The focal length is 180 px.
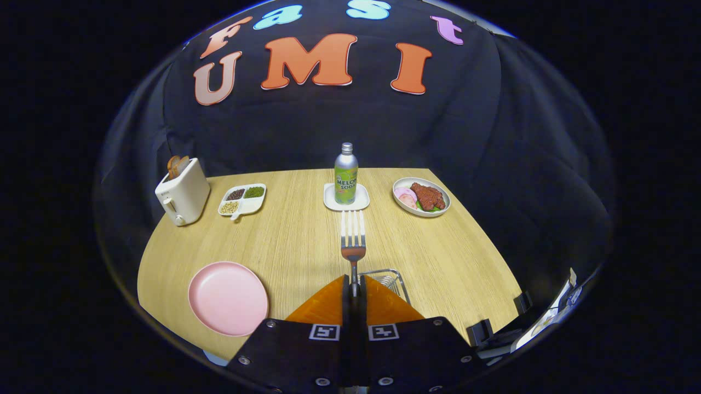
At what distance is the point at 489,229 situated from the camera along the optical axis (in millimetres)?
699

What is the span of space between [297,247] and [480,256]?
0.478 metres

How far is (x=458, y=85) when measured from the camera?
0.502 m

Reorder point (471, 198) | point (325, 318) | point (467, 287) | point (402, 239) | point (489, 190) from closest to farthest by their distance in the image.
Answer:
point (325, 318)
point (467, 287)
point (402, 239)
point (489, 190)
point (471, 198)

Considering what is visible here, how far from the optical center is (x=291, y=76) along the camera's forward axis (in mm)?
463

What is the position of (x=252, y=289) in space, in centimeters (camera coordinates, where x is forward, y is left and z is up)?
(27.9, 20.7, -19.8)

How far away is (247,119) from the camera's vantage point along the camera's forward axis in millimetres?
565

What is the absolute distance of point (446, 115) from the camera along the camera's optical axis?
0.620 metres

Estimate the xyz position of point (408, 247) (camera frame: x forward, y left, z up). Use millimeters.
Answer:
(411, -130, -121)

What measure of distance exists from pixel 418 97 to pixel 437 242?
0.623 meters

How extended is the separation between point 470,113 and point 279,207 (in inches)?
35.71

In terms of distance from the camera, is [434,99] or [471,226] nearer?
[471,226]

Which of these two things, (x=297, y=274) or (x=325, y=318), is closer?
(x=325, y=318)

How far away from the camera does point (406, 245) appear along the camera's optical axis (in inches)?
16.36

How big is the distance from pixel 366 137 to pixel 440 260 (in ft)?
1.927

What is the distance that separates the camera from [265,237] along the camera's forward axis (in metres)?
0.412

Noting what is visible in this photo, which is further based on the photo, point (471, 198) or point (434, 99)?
point (471, 198)

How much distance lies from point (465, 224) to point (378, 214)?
0.937ft

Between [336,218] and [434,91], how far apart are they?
27.12 inches

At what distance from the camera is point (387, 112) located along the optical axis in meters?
0.612

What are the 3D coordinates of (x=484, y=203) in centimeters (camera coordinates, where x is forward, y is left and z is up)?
(71.8, -63.8, 0.5)

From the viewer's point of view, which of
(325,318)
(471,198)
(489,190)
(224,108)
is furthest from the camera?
(471,198)

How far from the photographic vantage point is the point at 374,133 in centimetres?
68.0
